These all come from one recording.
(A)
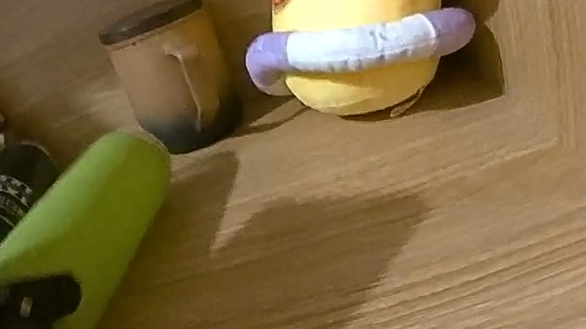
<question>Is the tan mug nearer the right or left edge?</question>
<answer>Left</answer>
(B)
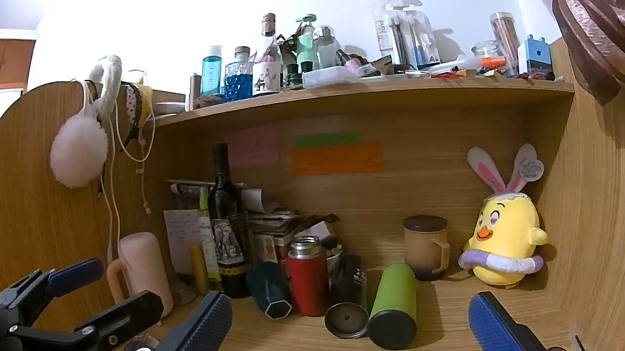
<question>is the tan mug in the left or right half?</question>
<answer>Right</answer>
